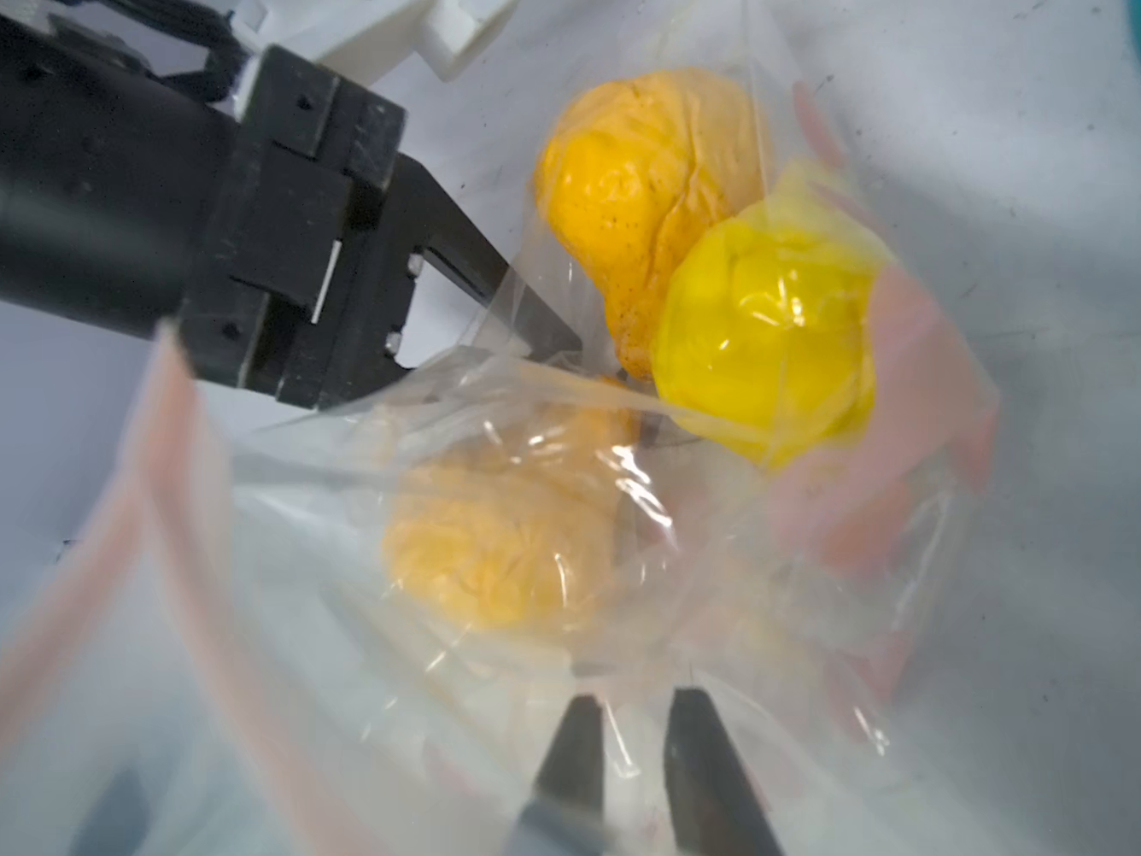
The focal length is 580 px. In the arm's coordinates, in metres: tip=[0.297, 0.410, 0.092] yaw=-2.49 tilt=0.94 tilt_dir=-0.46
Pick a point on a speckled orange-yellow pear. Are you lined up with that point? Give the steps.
Speckled orange-yellow pear: at (641, 188)
Spot straight below the gripper: (777, 687)
Gap right in the image ≈ -0.006 m
Gap up in the image ≈ 0.110 m
Image right, in the arm's axes = (cos(yaw), sin(yaw)) = (cos(-2.49), sin(-2.49)) = (-0.795, -0.606)
Image up, in the arm's axes = (-sin(yaw), cos(yaw)) = (0.606, -0.795)
Move = gap right × image right + gap up × image up = -0.006 × (-0.795, -0.606) + 0.110 × (0.606, -0.795) = (0.071, -0.084) m
Goal = tip + move = (0.297, 0.410) + (0.071, -0.084) = (0.368, 0.326) m
Length of the move = √(0.071² + (-0.084)²) = 0.110 m
Lined up (within 0.02 m)? 0.110 ≥ 0.02, so no
